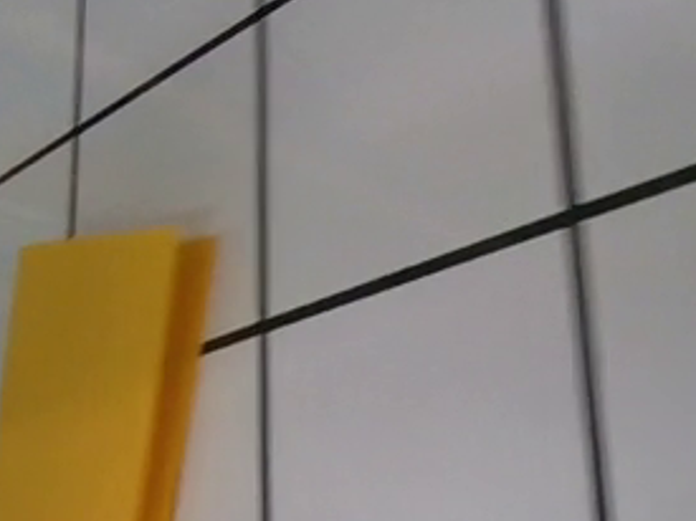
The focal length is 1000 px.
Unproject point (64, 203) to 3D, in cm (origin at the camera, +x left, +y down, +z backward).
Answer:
(10.0, -1.9, -37.4)

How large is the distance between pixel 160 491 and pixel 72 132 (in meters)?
0.152

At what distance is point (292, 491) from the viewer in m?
0.254

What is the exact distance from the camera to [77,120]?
383 mm

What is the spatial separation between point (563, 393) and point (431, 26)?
107 millimetres

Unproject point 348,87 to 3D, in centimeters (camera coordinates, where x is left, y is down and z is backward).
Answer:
(-0.1, -4.6, -28.0)

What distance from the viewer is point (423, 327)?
0.780ft

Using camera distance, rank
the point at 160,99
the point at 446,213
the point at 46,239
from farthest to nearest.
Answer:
the point at 46,239 → the point at 160,99 → the point at 446,213

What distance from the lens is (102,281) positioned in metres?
0.329

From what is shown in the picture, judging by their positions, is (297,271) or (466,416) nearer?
(466,416)

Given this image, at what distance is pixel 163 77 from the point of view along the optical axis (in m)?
0.351

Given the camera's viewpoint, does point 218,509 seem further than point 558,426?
Yes

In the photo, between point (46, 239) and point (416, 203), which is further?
point (46, 239)

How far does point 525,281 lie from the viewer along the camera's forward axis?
8.69 inches

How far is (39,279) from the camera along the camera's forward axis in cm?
35.7

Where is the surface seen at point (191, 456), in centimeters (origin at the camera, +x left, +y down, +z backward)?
(4.5, 5.6, -28.7)

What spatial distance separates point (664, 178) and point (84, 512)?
20.2 cm

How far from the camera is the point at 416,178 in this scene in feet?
0.830

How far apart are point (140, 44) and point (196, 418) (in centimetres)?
14.2

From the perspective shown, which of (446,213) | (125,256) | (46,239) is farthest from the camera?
(46,239)

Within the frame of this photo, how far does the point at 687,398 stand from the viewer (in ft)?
0.609

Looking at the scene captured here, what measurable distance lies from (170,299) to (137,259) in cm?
2.1

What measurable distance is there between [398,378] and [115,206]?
148 millimetres
